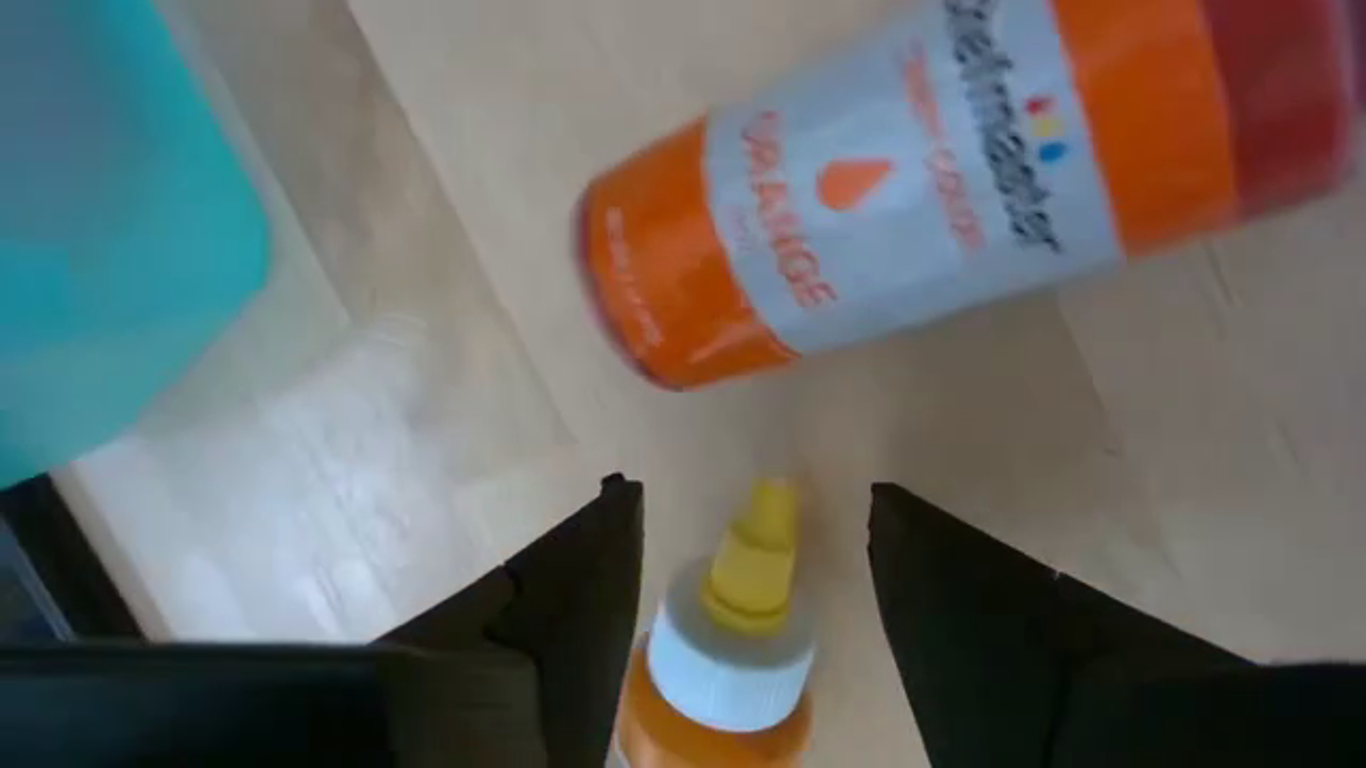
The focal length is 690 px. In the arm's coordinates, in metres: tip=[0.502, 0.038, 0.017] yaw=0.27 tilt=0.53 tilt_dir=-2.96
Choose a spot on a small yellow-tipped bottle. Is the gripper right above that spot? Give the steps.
Small yellow-tipped bottle: pixel (722, 638)
Where the gripper would land: (781, 485)
Offset right in the picture ≈ 0.000 m
Offset up in the picture ≈ -0.019 m
Picture right, in the arm's axes = (cos(yaw), sin(yaw)) = (cos(0.27), sin(0.27)) = (0.964, 0.267)
Picture up, in the arm's axes = (-sin(yaw), cos(yaw)) = (-0.267, 0.964)
Move = offset right · picture right + offset up · picture up = 0.000 · (0.964, 0.267) + (-0.019) · (-0.267, 0.964) = (0.005, -0.018) m
New position = tip + move = (0.502, 0.038) + (0.005, -0.018) = (0.507, 0.020) m
Length of the move = √(0.005² + (-0.018)²) = 0.019 m
Lined up (within 0.02 m)? 0.019 < 0.02, so yes
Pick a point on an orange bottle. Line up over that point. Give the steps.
Orange bottle: pixel (938, 182)
Where the gripper would land: (781, 485)
Offset right in the picture ≈ 0.027 m
Offset up in the picture ≈ 0.050 m
Picture right, in the arm's axes = (cos(yaw), sin(yaw)) = (cos(0.27), sin(0.27)) = (0.964, 0.267)
Picture up, in the arm's axes = (-sin(yaw), cos(yaw)) = (-0.267, 0.964)
Move = offset right · picture right + offset up · picture up = 0.027 · (0.964, 0.267) + 0.050 · (-0.267, 0.964) = (0.013, 0.055) m
New position = tip + move = (0.502, 0.038) + (0.013, 0.055) = (0.515, 0.093) m
Length of the move = √(0.013² + 0.055²) = 0.057 m
Lined up before moving (within 0.02 m)? 0.057 ≥ 0.02, so no
